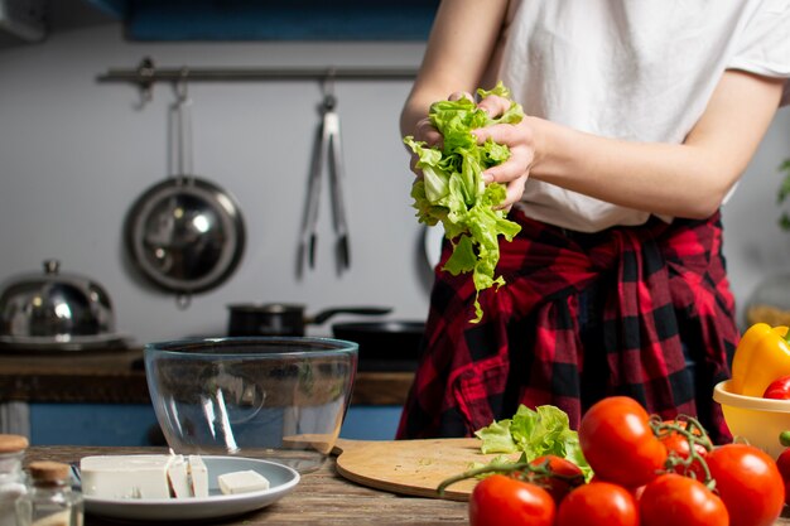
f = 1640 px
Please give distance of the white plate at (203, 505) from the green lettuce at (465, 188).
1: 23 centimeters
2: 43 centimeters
2: 43 centimeters

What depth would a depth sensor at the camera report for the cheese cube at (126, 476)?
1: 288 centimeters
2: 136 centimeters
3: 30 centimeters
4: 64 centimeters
2: 136 centimeters

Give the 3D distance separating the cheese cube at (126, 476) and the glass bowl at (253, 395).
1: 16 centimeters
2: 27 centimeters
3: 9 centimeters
1: 16 centimeters

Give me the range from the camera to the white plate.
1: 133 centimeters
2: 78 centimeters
1: 133 centimeters

